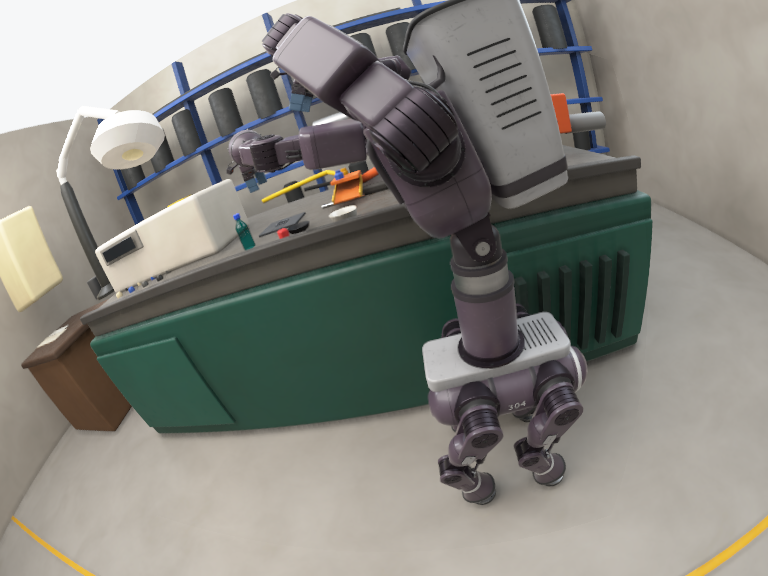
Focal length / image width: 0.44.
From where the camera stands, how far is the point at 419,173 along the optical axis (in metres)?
0.50

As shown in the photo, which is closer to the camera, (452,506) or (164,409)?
(452,506)

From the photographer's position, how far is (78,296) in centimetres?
261.6

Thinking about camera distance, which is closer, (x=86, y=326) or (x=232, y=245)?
(x=232, y=245)

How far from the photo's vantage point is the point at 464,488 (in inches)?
37.06

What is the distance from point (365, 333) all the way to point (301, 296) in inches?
11.60

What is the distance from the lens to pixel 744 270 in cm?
140.7

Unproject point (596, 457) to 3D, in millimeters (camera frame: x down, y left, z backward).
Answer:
(658, -825, -1008)

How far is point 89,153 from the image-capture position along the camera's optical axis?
2883 mm

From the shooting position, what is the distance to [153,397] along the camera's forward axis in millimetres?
1574

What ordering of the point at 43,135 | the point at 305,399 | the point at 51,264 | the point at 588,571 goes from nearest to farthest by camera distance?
the point at 588,571 < the point at 305,399 < the point at 51,264 < the point at 43,135

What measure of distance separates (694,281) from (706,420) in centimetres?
116.9

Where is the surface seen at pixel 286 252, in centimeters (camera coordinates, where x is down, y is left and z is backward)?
(-13.1, 36.1, -120.4)

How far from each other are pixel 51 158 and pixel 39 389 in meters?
2.53

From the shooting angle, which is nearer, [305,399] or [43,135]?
[305,399]

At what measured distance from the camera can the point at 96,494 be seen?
1.34 meters

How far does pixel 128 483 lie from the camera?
4.676 feet

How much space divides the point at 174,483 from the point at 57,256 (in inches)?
114.04

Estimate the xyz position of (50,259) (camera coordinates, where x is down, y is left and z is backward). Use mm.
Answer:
(-232, 2717, -1768)

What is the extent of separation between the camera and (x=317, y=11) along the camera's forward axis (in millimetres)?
2723

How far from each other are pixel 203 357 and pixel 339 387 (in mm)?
674

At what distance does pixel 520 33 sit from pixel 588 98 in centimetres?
315.8

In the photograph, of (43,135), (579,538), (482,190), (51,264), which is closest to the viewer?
(482,190)
